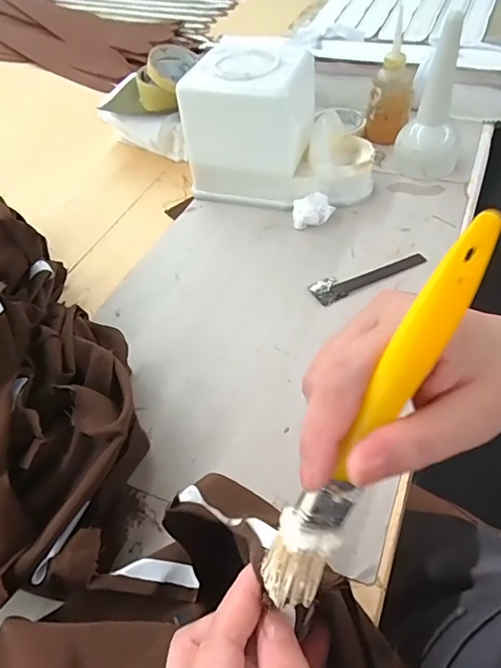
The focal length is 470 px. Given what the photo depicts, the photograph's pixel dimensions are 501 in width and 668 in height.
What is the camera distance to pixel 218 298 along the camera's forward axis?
0.548 meters

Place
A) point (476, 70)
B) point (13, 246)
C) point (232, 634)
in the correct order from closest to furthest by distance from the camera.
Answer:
point (232, 634), point (13, 246), point (476, 70)

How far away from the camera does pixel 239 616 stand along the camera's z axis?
193mm

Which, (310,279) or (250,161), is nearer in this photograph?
(310,279)

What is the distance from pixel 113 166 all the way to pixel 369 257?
46.3 centimetres

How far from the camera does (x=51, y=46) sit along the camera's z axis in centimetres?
102.6

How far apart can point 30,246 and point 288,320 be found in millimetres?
271

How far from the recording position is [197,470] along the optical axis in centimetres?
41.9

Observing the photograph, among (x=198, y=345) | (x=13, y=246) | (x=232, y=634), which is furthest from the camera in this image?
(x=198, y=345)

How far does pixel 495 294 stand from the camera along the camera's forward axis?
1.803m

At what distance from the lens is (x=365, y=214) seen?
628mm

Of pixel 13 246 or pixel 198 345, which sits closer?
pixel 13 246

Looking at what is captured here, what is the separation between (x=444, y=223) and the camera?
0.589 meters

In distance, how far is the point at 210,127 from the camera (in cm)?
59.2

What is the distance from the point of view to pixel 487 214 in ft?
0.483

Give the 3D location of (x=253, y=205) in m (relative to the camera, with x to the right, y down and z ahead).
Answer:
(0.004, -0.179, 0.650)

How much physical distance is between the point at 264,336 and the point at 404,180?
33.8cm

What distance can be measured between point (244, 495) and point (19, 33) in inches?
47.84

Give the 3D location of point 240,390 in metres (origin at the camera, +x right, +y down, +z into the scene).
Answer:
(-0.010, 0.057, 0.469)

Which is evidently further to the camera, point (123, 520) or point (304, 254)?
point (304, 254)

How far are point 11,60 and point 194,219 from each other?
0.734 m

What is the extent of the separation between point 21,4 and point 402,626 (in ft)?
4.660

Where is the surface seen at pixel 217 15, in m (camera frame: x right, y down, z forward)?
(-0.080, -0.772, 1.132)
